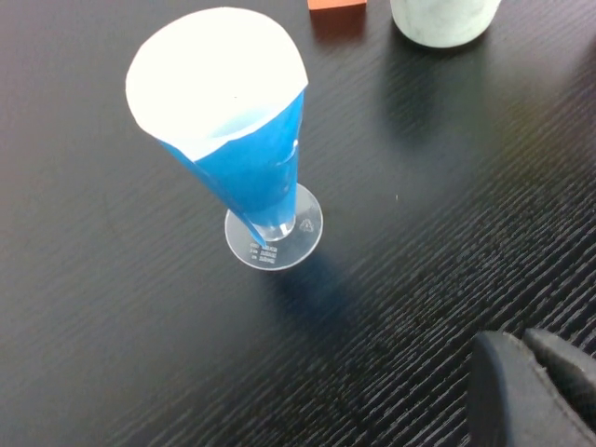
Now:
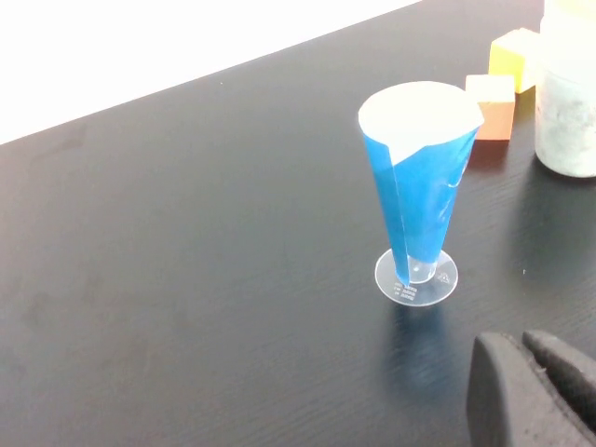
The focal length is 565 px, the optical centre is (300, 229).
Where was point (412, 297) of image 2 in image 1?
[272, 259]
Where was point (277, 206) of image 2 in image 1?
[88, 150]
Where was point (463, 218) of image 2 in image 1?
[321, 132]
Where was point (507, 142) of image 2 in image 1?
[363, 7]
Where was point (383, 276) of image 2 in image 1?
[236, 234]
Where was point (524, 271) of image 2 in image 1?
[397, 196]
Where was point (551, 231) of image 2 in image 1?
[424, 134]
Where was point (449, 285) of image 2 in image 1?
[314, 233]
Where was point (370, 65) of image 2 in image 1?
out of view
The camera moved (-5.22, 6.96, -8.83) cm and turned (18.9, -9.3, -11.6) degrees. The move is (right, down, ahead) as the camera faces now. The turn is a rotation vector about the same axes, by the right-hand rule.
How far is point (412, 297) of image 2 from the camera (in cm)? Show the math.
Match in image 1: (272, 259)
Lens distortion: small
Corrected for the turn = (272, 259) rotated by (-18.9, 9.3, 11.6) degrees = (340, 459)
Disparity in y = 459 - 297 = 162 px
Pixels from centre = 459 - 229 = 230 px
Depth = (focal length * move down - pixels from centre * move ahead) / disparity = (565 * 6.96 - 230 * (-8.83)) / 162 = (3932.4 - (-2030.9)) / 162 = 5963.3 / 162 = 36.8 cm
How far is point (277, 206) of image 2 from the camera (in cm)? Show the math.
Match in image 1: (88, 150)
Lens distortion: small
Corrected for the turn = (88, 150) rotated by (-18.9, 9.3, 11.6) degrees = (188, 306)
Disparity in y = 306 - 206 = 100 px
Pixels from centre = 306 - 229 = 77 px
Depth = (focal length * move down - pixels from centre * move ahead) / disparity = (565 * 6.96 - 77 * (-8.83)) / 100 = (3932.4 - (-679.91)) / 100 = 4612.31 / 100 = 46.1 cm
